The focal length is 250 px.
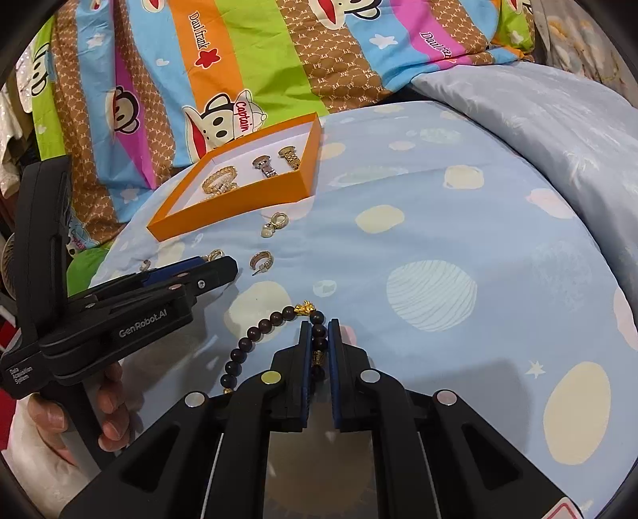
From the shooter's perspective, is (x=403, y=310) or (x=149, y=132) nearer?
(x=403, y=310)

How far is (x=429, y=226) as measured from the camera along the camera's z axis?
15.1cm

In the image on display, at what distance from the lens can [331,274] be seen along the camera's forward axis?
152 millimetres

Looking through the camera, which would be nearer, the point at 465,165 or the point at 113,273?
the point at 465,165

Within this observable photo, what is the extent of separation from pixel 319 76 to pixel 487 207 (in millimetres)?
495

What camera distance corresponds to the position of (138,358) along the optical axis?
0.159 metres

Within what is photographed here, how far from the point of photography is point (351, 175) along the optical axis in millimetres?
220

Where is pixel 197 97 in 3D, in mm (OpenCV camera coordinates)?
(-302, -421, 443)

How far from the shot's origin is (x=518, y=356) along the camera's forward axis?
84 mm

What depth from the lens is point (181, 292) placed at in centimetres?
10.0

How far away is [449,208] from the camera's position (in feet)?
0.508

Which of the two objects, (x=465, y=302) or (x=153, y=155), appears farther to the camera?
(x=153, y=155)

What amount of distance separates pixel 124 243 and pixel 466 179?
0.508 metres

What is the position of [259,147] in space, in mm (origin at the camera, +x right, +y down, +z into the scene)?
(-100, -198, 363)

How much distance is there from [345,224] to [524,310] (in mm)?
132

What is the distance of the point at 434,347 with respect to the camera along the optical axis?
0.340 feet

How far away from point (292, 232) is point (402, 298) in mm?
102
